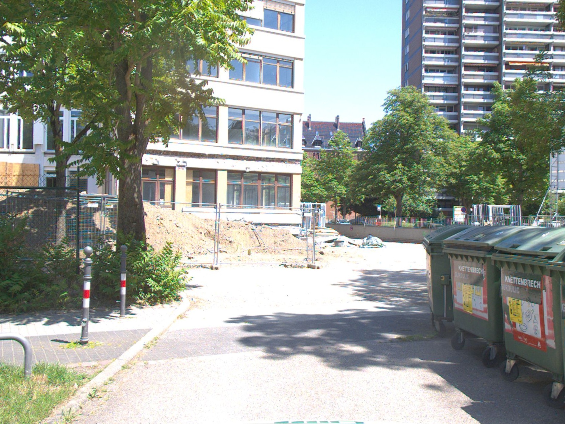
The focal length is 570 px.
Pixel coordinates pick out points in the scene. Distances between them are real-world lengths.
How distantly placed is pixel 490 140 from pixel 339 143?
21750mm

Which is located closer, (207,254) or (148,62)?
(148,62)

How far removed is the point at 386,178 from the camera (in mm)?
49197

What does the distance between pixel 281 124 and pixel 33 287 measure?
108ft

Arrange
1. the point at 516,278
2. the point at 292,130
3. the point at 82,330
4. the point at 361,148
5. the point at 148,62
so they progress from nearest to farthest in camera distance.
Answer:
the point at 516,278 → the point at 82,330 → the point at 148,62 → the point at 292,130 → the point at 361,148

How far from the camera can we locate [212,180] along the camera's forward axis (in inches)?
1525

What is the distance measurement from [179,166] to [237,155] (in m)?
4.31

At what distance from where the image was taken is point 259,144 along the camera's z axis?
40392 mm

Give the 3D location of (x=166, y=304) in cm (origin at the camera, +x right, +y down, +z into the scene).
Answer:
(-190, 144, 940)

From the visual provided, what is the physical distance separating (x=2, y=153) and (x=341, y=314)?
3855 centimetres

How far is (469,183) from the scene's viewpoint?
63163 millimetres

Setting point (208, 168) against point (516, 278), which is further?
point (208, 168)

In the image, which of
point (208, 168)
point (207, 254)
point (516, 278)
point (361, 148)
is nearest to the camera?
point (516, 278)

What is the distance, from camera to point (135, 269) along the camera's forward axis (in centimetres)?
991

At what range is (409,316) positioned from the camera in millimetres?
8944

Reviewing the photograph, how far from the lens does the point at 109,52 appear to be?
807cm

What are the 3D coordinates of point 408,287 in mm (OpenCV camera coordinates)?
(3007, 1710, 13624)

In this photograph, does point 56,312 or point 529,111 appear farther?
point 529,111

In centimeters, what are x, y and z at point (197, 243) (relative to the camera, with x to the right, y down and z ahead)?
(-368, 129, 2482)

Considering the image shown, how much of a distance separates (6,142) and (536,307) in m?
42.4

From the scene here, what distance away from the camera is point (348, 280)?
14865 mm

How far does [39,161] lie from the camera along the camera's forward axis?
4093cm

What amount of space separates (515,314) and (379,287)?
26.6 ft
